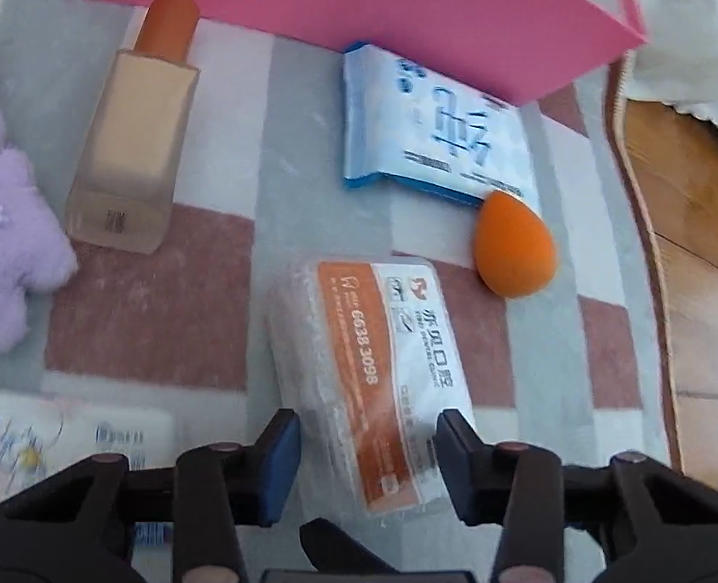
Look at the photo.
[request] Distance from camera to the surface at column 191, row 8: does it exceed 100 millimeters? Yes or no?
[reply] yes
[request] camera to the surface at column 698, row 153 distance pls
Report lengths in millimetres. Reply in plain English.
[reply] The range from the camera to the surface at column 698, row 153 is 548 millimeters.
[request] Estimate the extra distance from the camera to the surface at column 447, row 267 compared with the surface at column 413, row 549. Report lengths in millimetres. Reply in plain English.
[reply] The front-to-back separation from the surface at column 413, row 549 back to the surface at column 447, row 267 is 57 millimeters.
